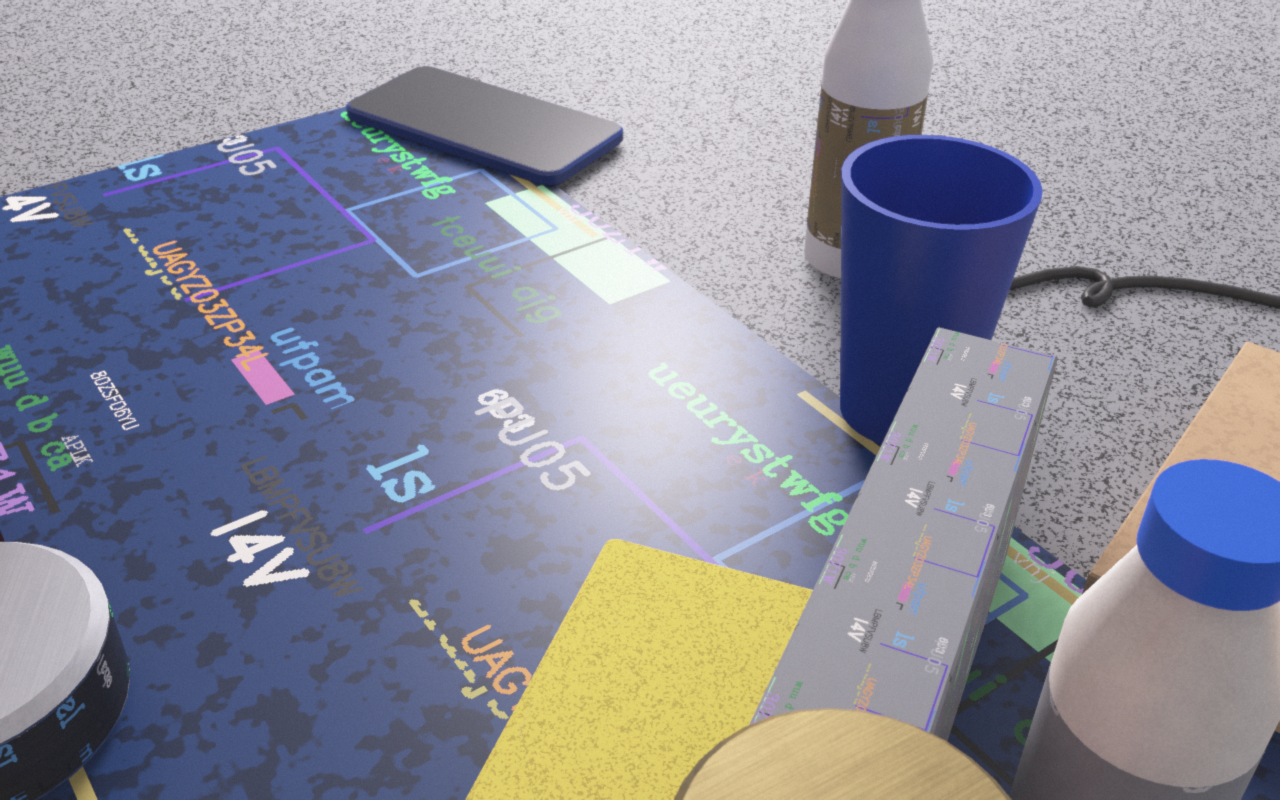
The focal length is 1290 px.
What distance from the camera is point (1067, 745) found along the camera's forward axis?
0.929 feet

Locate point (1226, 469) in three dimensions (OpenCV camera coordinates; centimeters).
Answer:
(11.9, 1.4, 26.2)

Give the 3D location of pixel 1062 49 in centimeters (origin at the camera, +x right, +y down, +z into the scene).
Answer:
(26.2, -21.8, 80.1)

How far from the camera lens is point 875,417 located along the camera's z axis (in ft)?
1.583

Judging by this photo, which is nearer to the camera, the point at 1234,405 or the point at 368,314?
the point at 1234,405

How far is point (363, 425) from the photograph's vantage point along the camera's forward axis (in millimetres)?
495

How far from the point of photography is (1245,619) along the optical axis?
252 mm

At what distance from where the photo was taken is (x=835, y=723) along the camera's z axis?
0.760ft

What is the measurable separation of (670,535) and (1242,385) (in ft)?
0.722

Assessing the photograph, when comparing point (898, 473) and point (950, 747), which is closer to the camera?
point (950, 747)

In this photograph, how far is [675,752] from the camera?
13.35 inches

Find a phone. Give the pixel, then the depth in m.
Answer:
(487, 124), 0.682 m

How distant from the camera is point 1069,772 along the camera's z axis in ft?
0.936

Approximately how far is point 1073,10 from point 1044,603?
1.831 feet

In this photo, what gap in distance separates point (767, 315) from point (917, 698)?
0.297m

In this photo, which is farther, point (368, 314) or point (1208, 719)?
point (368, 314)

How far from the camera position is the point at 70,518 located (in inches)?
17.78

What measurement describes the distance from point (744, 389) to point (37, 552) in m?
0.262
